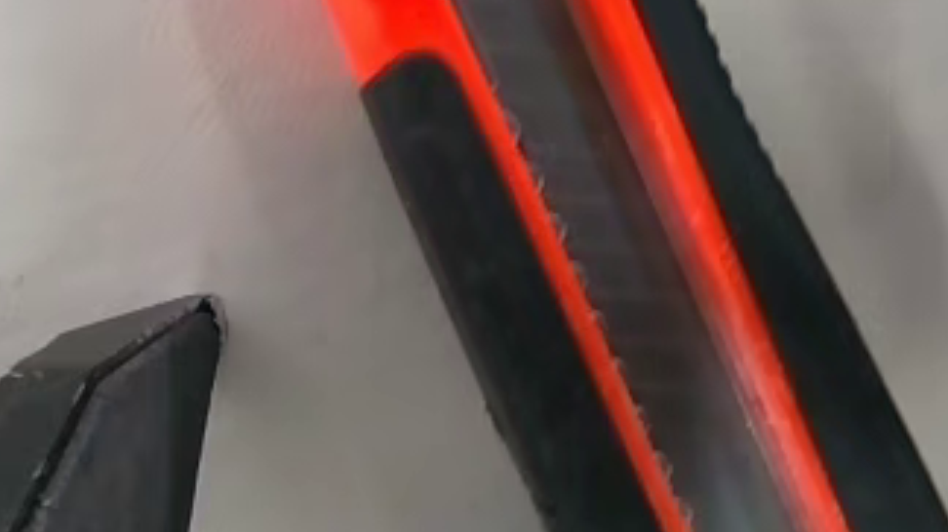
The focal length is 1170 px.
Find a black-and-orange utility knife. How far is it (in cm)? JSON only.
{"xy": [686, 399], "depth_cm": 9.7}
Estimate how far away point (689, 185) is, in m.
0.09
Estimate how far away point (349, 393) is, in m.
0.11
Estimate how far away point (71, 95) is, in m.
0.10
